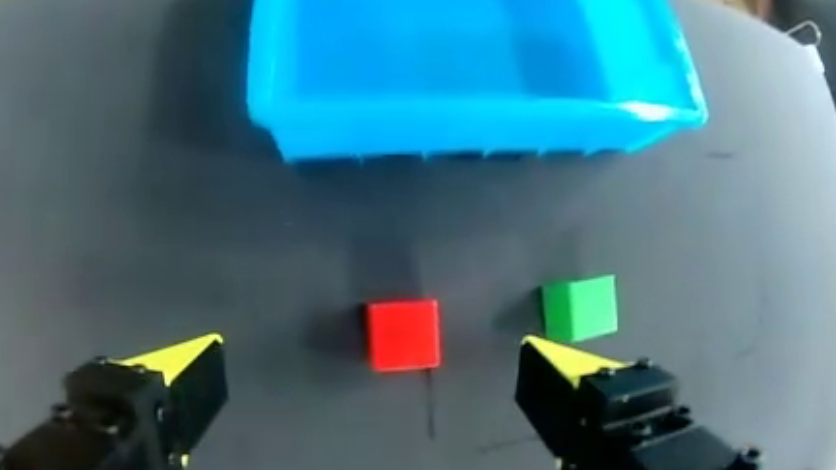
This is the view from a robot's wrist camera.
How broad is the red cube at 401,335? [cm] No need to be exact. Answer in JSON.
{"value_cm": 3}
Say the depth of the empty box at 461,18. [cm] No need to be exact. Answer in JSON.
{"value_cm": 24}
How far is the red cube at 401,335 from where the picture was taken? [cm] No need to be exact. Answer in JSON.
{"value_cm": 17}
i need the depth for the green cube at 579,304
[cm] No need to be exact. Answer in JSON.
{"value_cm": 17}
